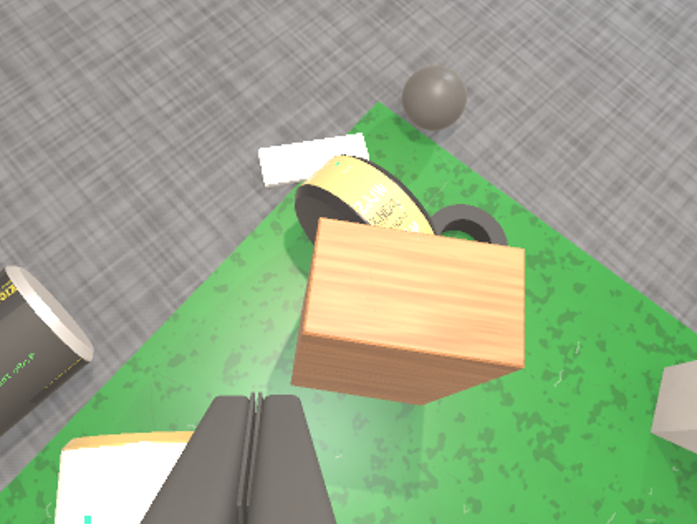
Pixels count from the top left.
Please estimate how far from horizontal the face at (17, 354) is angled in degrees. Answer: 32°
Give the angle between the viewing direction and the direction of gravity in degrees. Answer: 20°
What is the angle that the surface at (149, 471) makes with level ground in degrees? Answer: 16°
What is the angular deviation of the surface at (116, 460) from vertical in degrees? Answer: 84°
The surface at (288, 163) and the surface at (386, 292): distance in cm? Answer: 19.5 centimetres
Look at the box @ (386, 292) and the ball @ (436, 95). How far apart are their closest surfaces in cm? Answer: 13.0 centimetres
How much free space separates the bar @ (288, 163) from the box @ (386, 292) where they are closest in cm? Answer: 8.5 centimetres
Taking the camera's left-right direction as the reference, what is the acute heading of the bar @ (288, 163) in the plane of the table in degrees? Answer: 13°
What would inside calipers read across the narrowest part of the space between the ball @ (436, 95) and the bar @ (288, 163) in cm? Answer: 3.1 centimetres
